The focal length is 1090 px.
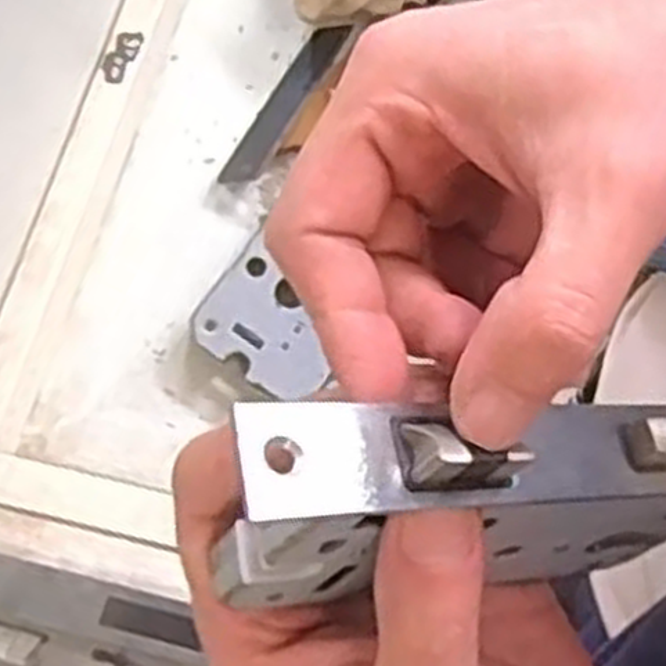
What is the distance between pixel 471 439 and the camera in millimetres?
217

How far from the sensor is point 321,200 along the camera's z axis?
229 millimetres

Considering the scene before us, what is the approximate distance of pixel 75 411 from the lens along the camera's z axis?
19.60 inches

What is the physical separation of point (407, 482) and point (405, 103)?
7.6 centimetres

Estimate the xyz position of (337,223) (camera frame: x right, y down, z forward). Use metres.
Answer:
(0.001, -0.023, 0.231)

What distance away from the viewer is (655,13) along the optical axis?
0.22 m

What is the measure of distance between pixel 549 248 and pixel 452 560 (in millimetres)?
69

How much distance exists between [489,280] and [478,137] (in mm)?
57

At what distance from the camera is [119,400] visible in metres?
0.50

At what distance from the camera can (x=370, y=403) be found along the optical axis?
0.22 metres

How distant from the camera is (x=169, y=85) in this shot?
20.34 inches

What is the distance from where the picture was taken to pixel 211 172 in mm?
517

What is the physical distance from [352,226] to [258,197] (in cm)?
29.2

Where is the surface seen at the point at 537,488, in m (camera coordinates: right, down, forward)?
(0.043, 0.032, 0.234)

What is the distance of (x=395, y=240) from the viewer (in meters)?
0.25

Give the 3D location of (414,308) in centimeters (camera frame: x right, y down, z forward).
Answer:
(1.8, -0.6, 23.6)

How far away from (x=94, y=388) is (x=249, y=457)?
30.6 centimetres

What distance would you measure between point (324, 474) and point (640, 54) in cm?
10.3
